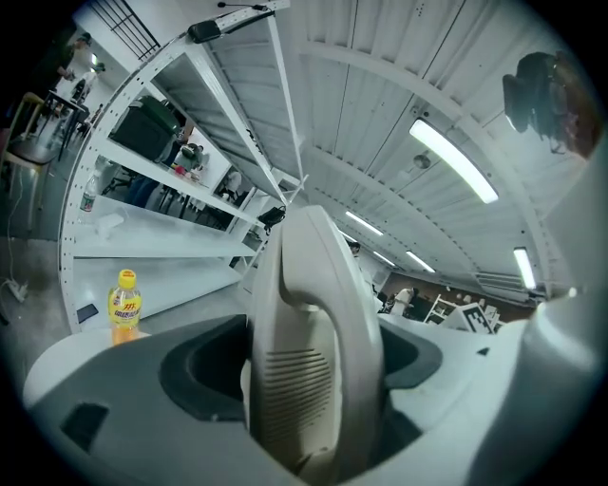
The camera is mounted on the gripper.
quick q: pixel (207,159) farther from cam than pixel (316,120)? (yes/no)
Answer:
yes
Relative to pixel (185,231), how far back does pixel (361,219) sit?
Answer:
8.8 ft
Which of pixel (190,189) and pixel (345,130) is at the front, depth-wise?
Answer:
pixel (190,189)
